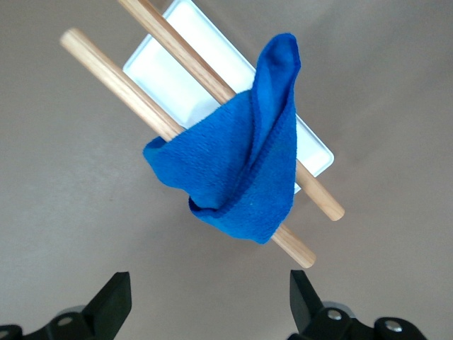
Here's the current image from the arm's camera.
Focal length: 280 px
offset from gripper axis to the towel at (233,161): Right 0.5 in and up 2.7 in
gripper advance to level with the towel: 1.2 in
